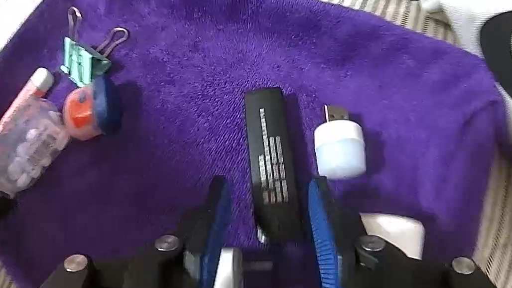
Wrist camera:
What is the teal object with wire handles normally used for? Holding papers together
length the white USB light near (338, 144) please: ~3.6 cm
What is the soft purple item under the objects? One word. Cloth
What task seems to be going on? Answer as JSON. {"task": "grasping an object", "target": "black rectangular object", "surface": "purple cloth"}
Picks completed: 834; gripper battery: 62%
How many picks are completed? 834 picks
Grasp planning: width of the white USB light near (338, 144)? ~2.3 cm
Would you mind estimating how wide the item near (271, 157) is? ~2.0 cm
